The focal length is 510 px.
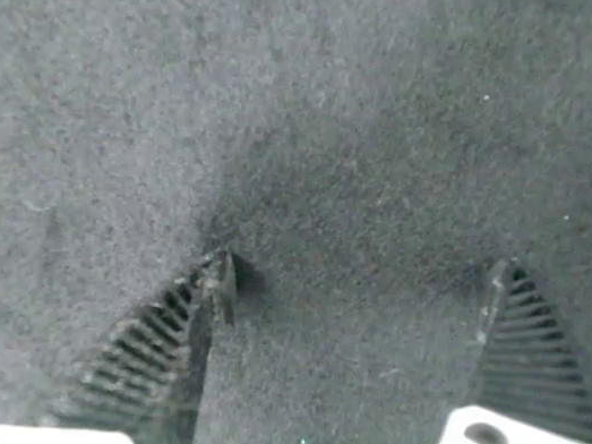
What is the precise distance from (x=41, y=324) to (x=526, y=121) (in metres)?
0.114

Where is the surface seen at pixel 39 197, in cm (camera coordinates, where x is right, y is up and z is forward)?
(-5.4, 0.5, 10.6)

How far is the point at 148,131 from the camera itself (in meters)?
0.103

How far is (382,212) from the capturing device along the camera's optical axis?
0.112 meters

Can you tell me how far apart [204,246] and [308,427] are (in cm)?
5.2

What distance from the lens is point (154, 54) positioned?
99 millimetres

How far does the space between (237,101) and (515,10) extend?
57 mm

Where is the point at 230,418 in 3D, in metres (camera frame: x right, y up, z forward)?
(-0.016, -0.047, 0.125)

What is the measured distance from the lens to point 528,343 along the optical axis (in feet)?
0.325

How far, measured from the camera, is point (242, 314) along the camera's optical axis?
0.117 m

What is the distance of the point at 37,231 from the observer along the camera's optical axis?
0.355ft

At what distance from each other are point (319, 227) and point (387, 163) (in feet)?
0.065

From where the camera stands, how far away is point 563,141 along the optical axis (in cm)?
11.0

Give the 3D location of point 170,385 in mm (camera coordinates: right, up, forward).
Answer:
(-19, -25, 80)

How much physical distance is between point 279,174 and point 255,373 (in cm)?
4.8

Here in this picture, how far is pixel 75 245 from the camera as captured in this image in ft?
0.359

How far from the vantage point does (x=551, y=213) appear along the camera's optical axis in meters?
0.114

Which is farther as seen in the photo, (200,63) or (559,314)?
(559,314)

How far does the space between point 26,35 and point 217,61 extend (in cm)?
3.7
